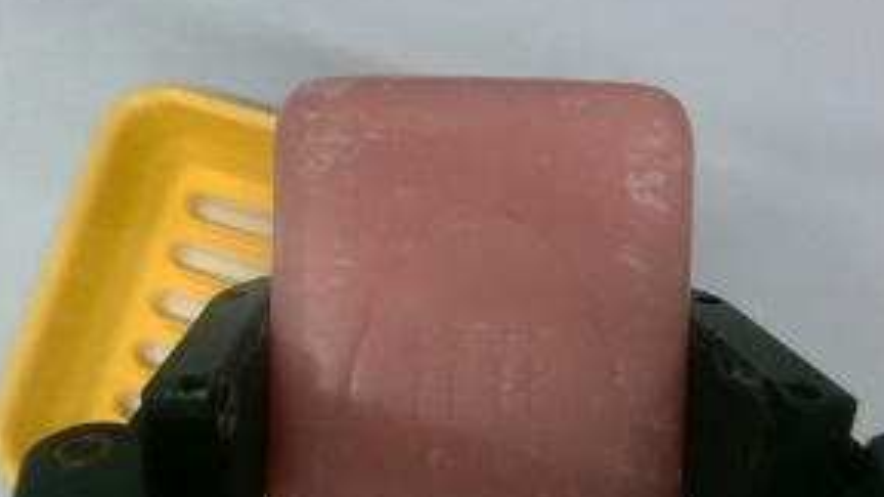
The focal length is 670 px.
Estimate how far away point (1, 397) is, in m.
0.19
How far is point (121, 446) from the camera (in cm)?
6.3
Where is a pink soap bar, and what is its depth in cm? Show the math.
Pixel: (480, 320)
Edge pixels: (270, 370), (682, 375)
Size in the image = √((682 − 270)² + (375 − 370)²) = 412 px
True size ≈ 4.5 cm
Distance from the camera = focal length × true size / size in the image = 670 × 4.5 / 412 = 7.3 cm
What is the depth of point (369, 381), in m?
0.07
